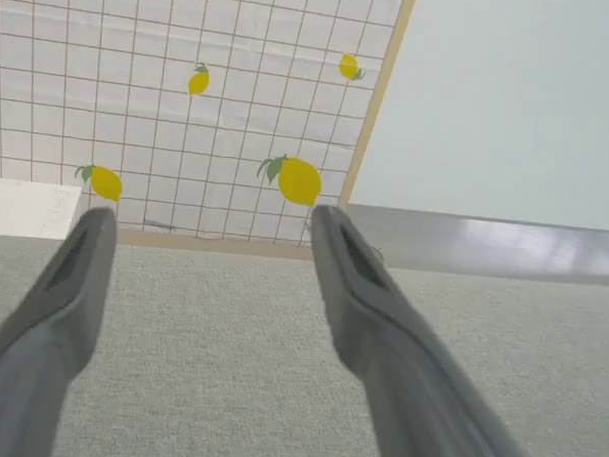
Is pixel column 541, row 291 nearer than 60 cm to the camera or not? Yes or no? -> Yes.
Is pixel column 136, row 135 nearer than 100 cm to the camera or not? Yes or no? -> Yes.
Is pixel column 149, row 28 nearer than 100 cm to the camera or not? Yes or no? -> Yes.
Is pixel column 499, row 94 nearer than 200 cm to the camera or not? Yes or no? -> Yes.
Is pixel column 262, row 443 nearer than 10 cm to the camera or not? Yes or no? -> No.
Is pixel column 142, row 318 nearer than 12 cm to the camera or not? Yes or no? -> No.
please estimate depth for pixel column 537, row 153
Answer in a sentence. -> In camera coordinates, pixel column 537, row 153 has a depth of 124.1 cm.
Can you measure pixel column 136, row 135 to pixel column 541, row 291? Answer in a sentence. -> The distance from pixel column 136, row 135 to pixel column 541, row 291 is 59.4 cm.
